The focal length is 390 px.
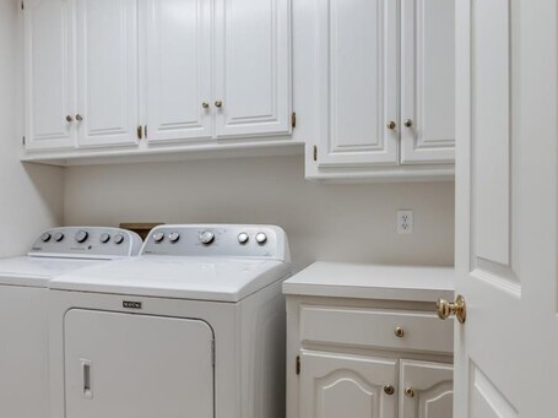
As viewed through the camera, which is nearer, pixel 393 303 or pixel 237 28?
pixel 393 303

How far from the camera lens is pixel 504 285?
0.66 metres

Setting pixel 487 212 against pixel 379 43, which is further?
pixel 379 43

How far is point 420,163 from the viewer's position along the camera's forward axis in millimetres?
1610

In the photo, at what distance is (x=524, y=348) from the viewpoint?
1.88 ft

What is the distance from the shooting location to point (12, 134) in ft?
7.22

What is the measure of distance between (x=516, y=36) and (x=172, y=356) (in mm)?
1249

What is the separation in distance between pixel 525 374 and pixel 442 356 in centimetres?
78

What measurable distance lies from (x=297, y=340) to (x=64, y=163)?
191 centimetres

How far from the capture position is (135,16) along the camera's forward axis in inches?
79.0

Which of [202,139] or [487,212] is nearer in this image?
[487,212]

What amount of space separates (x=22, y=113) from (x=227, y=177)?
3.97ft

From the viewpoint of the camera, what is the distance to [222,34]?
187 centimetres

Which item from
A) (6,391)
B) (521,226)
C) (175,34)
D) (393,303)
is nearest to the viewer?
(521,226)

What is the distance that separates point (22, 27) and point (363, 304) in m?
2.35

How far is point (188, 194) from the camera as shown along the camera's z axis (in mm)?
2259

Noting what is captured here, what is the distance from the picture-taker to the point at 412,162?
5.29 feet

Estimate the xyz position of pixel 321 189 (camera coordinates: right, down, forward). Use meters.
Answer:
(0.22, -0.10, 2.05)

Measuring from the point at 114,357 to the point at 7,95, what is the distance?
169 centimetres

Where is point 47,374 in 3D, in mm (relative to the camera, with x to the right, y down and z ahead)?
(-935, 669, 1531)

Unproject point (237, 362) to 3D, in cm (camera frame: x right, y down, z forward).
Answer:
(-14, 50, 125)

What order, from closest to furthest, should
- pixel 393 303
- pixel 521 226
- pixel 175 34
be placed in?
1. pixel 521 226
2. pixel 393 303
3. pixel 175 34
